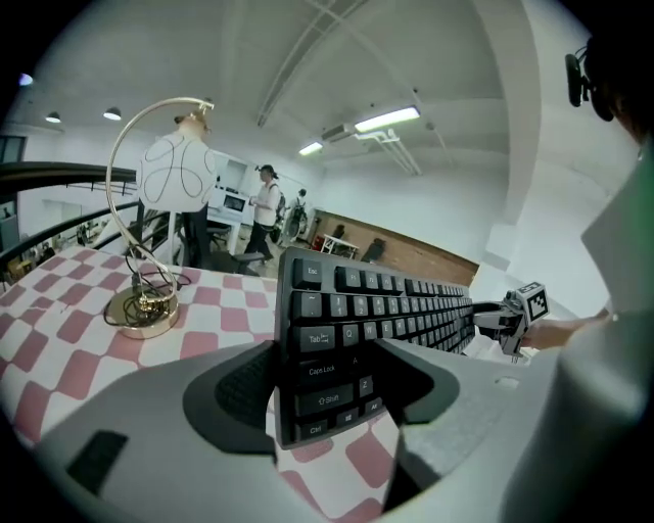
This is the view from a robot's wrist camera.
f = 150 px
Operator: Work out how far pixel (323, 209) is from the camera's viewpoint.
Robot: Somewhere near 5.67 meters.
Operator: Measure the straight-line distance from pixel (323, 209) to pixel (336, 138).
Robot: They're about 2.92 meters apart.
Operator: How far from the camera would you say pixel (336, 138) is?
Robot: Roughly 2.86 meters.
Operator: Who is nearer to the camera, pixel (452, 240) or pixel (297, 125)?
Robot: I'd say pixel (452, 240).
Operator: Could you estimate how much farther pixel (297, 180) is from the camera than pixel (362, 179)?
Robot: by 1.40 meters
